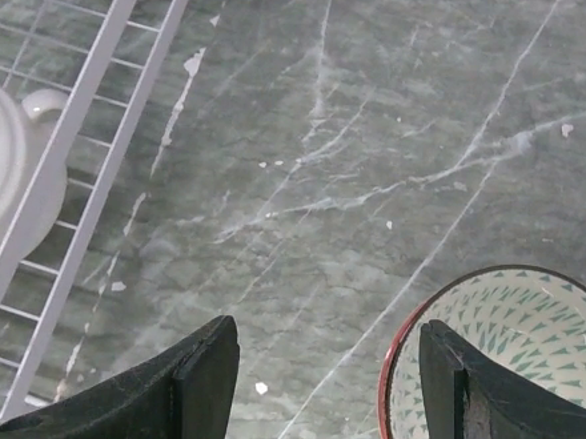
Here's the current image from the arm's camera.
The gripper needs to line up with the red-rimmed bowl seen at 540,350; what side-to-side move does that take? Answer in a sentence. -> To be in line with the red-rimmed bowl seen at 540,350, the fingertips should slide 9.4 centimetres right.
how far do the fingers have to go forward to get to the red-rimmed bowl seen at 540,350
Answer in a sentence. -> To be level with the red-rimmed bowl seen at 540,350, the gripper must still advance 4.5 centimetres.
